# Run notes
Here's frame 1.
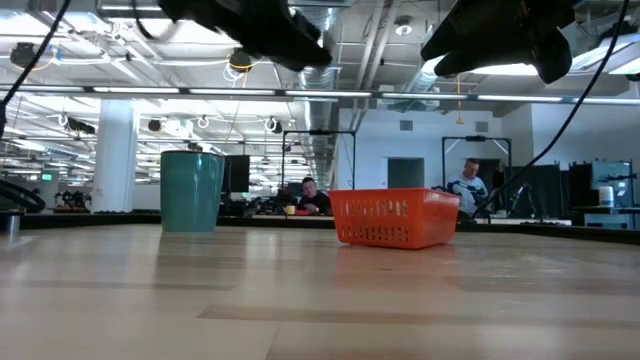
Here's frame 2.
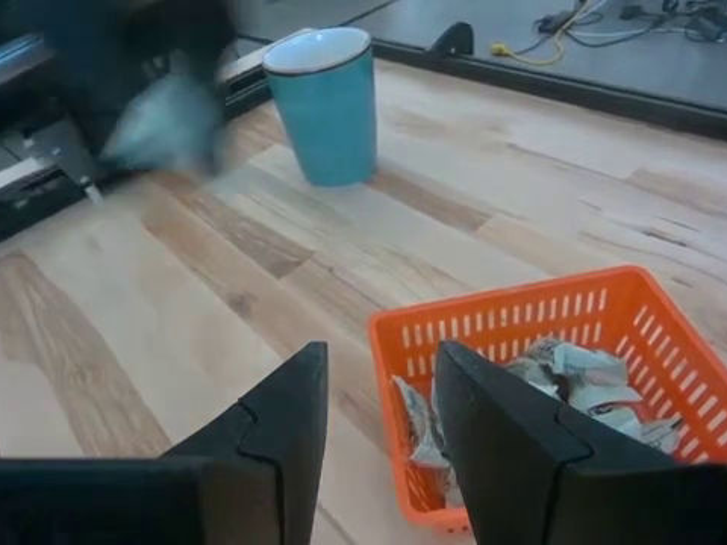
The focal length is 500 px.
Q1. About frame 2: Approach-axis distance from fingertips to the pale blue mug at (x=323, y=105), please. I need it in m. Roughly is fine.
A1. 0.34 m.

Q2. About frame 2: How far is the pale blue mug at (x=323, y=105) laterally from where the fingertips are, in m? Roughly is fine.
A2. 0.02 m left.

